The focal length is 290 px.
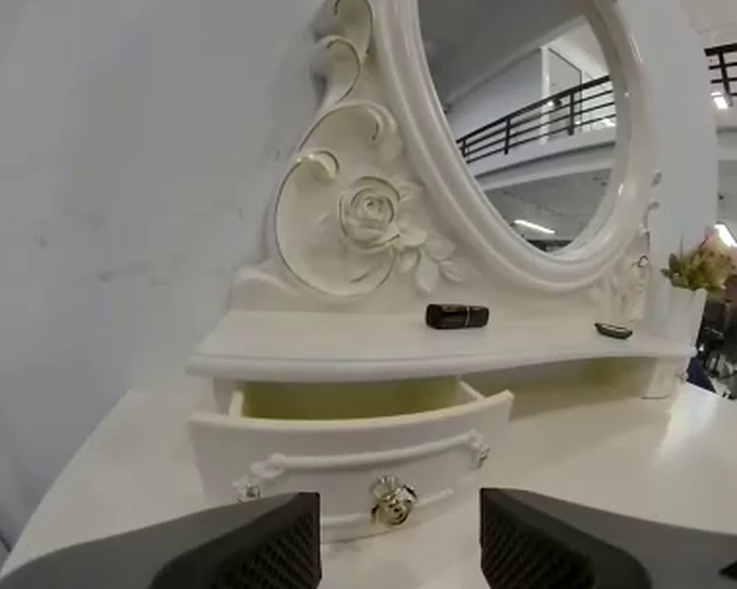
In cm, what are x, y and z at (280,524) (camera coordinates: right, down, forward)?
(-2.7, 6.5, 6.7)

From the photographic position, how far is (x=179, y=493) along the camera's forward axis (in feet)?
0.495

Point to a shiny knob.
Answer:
(394, 504)

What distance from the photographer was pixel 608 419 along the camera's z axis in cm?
27.7

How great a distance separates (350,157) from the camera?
27.2cm

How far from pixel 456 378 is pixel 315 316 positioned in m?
0.140

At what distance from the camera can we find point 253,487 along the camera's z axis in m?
0.102

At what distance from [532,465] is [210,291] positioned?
13.64 inches

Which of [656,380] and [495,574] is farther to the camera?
[656,380]

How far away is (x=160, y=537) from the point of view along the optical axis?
49mm

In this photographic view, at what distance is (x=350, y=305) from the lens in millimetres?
288

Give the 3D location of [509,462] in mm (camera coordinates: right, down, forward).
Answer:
(122, 145, 209)

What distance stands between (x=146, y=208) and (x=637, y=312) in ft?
2.544

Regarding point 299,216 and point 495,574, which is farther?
point 299,216

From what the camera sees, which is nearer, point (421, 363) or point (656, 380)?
point (421, 363)

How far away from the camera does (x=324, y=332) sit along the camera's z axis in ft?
0.705

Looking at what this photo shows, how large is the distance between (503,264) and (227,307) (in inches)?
11.99

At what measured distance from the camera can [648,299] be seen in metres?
0.455
